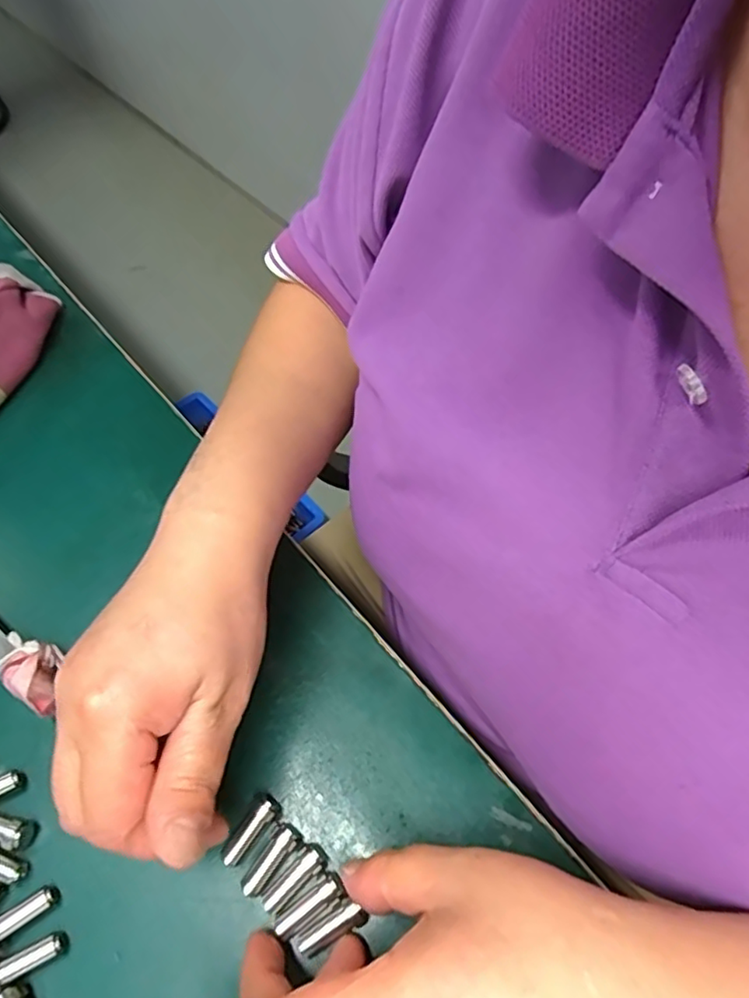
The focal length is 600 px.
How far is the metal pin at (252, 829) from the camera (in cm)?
24.2
